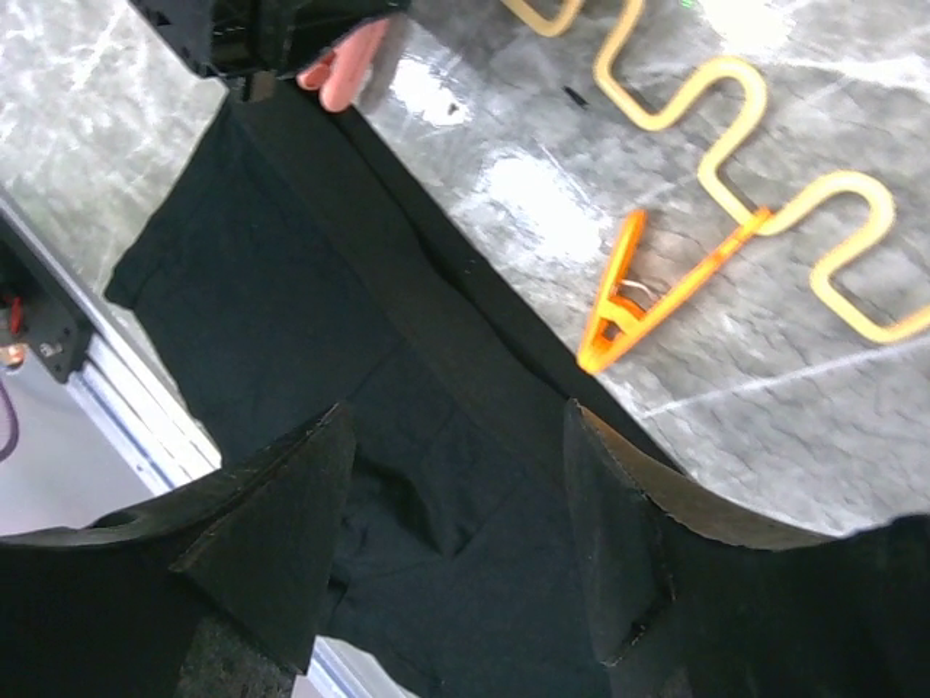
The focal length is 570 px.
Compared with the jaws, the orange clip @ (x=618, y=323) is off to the right.
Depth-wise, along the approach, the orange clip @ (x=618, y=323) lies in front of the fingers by 0.054m.
